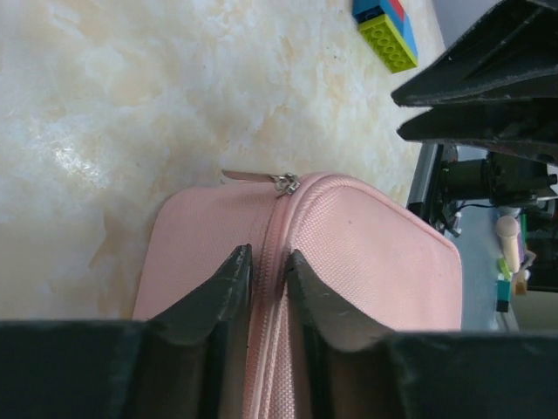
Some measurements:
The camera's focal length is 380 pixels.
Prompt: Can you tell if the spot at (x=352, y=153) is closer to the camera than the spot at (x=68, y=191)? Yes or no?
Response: no

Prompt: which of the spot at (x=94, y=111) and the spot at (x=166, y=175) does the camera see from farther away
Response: The spot at (x=166, y=175) sits farther back.

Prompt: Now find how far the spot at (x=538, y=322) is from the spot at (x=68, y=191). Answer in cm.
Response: roughly 466.6 cm

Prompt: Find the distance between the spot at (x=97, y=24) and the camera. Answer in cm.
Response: 18.5 cm or so.

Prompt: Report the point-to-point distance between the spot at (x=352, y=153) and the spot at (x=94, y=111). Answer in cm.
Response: The distance is about 26.9 cm.

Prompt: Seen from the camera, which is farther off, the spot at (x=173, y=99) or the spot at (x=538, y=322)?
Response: That would be the spot at (x=538, y=322).

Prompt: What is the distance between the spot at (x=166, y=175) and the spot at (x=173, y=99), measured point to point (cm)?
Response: Around 4.6 cm.

